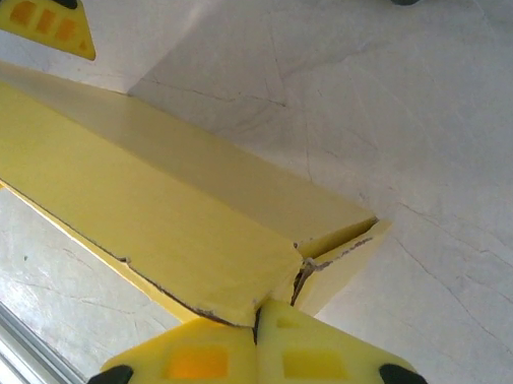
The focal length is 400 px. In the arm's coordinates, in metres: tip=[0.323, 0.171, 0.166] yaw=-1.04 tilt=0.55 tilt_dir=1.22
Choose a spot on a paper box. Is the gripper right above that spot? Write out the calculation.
Paper box: pixel (132, 203)
Going straight down, the gripper lands at: (348, 221)
Gap right in the picture ≈ -0.037 m
Gap up in the picture ≈ 0.026 m
Picture right, in the arm's axes = (cos(yaw), sin(yaw)) = (cos(-1.04), sin(-1.04)) = (0.506, -0.862)
Picture up, in the arm's axes = (-sin(yaw), cos(yaw)) = (0.862, 0.506)
Move = gap right × picture right + gap up × picture up = -0.037 × (0.506, -0.862) + 0.026 × (0.862, 0.506) = (0.004, 0.045) m
Goal = tip + move = (0.323, 0.171) + (0.004, 0.045) = (0.327, 0.216) m
Distance to move = √(0.004² + 0.045²) = 0.045 m
Lined up (within 0.02 m)? 0.045 ≥ 0.02, so no
